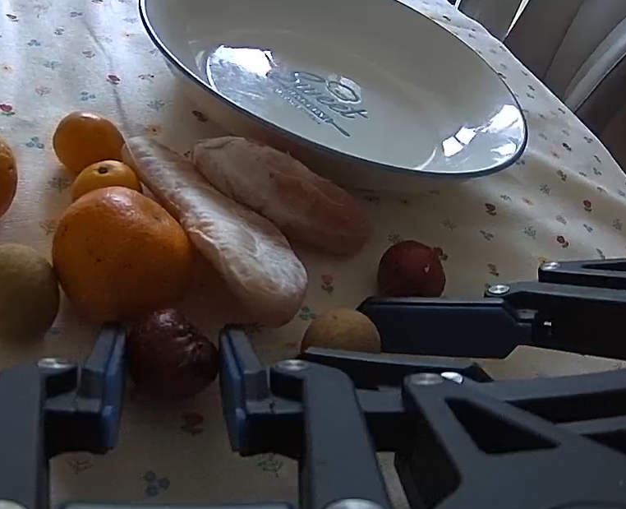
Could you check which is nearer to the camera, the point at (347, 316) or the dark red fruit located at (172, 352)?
The dark red fruit located at (172, 352).
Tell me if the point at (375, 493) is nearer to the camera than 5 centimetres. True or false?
False.
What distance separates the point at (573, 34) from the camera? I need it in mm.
Approx. 1142 millimetres.
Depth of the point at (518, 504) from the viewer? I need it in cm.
Approx. 6 centimetres.
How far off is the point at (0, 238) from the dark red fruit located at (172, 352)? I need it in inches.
Approx. 4 inches.
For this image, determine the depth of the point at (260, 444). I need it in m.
Approx. 0.10 metres.
